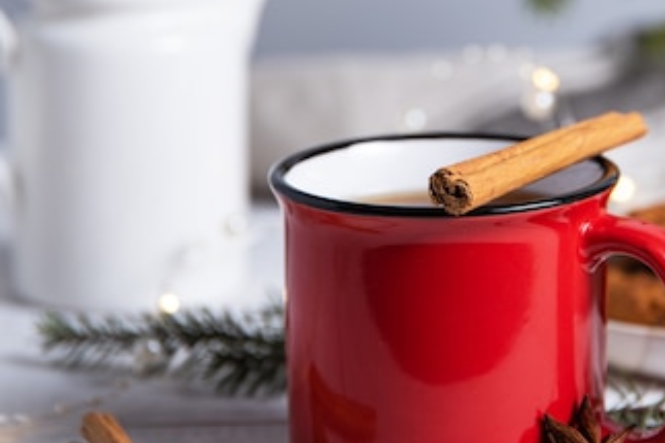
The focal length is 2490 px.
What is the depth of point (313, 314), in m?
0.625
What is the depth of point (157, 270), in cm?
81.7
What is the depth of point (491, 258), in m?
0.607
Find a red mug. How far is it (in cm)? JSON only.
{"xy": [460, 324], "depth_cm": 60.9}
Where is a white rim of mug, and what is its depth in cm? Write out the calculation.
Position in the image: (429, 209)
Edges: (268, 176), (614, 184)
Apparent size = √((614 − 268)² + (184 − 176)²) = 346 px
Actual size ≈ 8.8 cm
Distance from the camera = focal length × actual size ÷ apparent size = 2490 × 8.8 ÷ 346 = 63.3 cm
